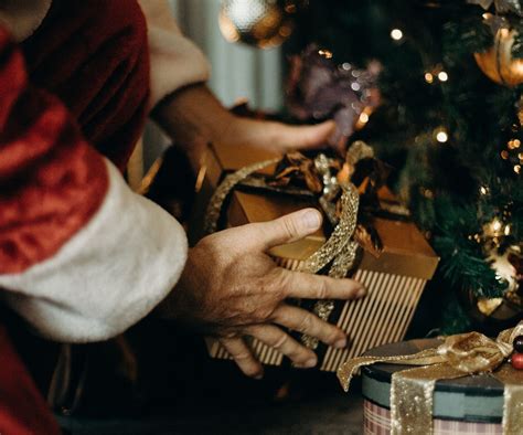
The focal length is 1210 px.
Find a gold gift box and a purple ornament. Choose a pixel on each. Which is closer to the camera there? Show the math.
Gold gift box: pixel (372, 271), depth ~ 113.3 cm
Purple ornament: pixel (330, 91), depth ~ 150.2 cm
Depths: 113.3 < 150.2
Closer to the camera: gold gift box
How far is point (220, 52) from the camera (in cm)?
197.6
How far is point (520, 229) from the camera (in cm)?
112.0
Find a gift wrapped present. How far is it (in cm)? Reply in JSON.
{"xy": [340, 232], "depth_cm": 112.0}
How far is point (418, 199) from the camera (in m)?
1.25
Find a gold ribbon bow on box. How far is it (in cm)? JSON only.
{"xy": [330, 201], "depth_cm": 116.0}
